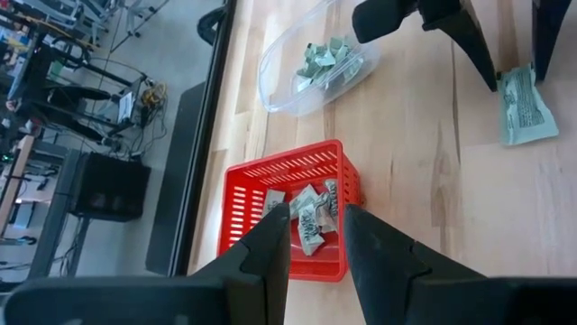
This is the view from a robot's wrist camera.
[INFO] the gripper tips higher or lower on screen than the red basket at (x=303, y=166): lower
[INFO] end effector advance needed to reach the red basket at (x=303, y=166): 7.0 inches
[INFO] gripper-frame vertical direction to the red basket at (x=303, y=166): down
